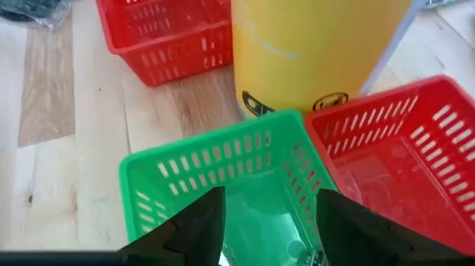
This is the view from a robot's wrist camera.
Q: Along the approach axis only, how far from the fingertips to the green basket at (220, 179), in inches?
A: approx. 3.5 inches
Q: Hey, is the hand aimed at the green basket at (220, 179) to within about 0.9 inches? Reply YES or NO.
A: NO
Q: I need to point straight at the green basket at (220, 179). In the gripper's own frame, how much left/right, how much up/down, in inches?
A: left 1.2 inches, down 1.5 inches
